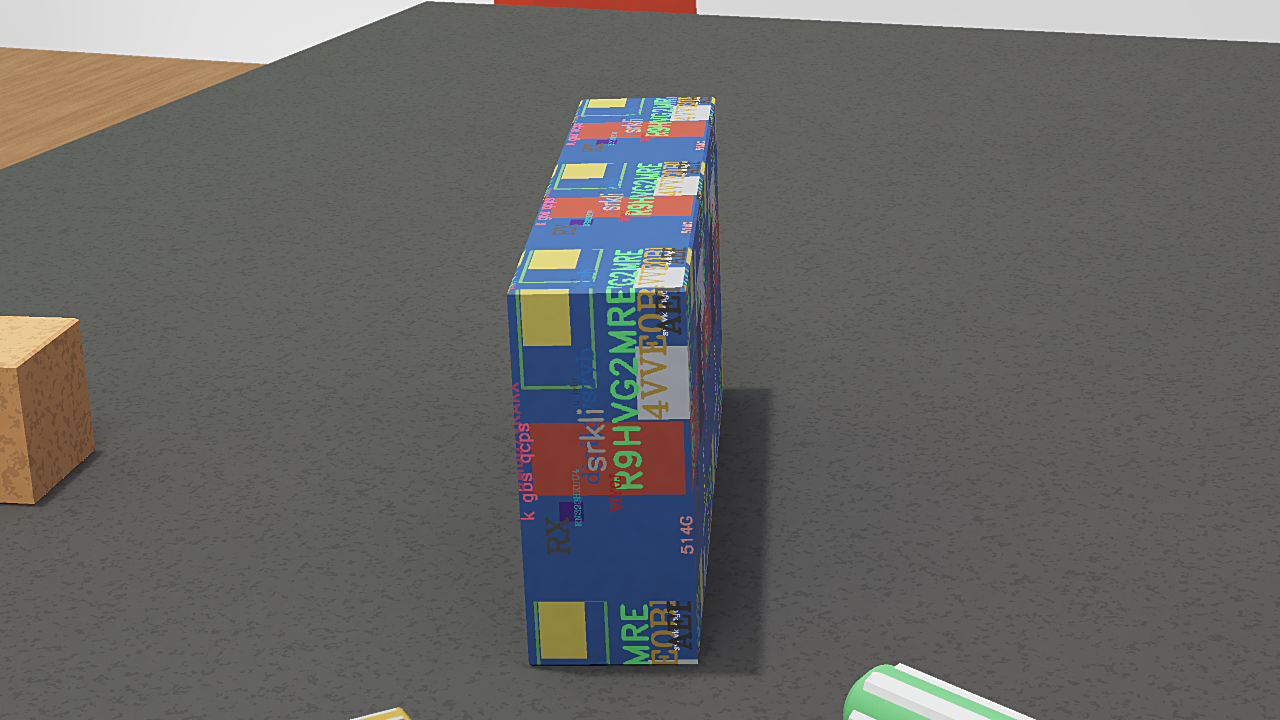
Pixel <509, 457> lies at roughly 65 cm from the camera.
Pixel <534, 243> lies at roughly 53 cm from the camera.
The box at <620, 386> lies at roughly 50 cm from the camera.
Pixel <33, 379> lies at roughly 62 cm from the camera.
Pixel <642, 618> lies at roughly 52 cm from the camera.
Pixel <710, 529> lies at roughly 59 cm from the camera.
